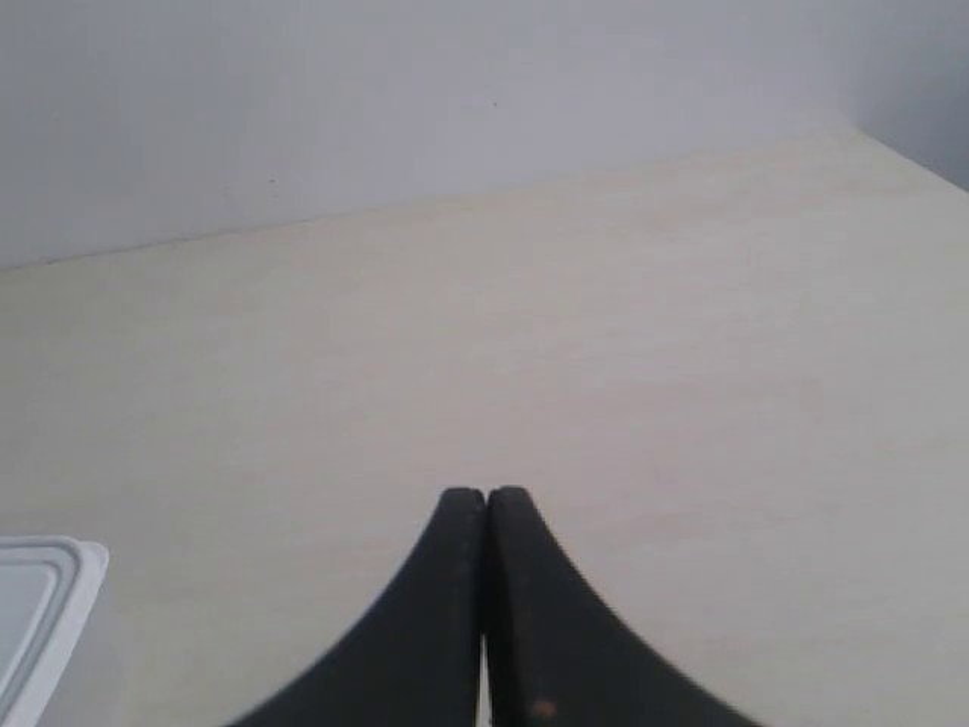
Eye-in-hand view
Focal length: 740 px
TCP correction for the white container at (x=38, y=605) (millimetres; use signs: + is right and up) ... [-158, -113]
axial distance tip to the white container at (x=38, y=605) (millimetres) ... 120
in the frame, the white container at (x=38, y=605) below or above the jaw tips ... below
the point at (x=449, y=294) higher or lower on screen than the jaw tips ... higher
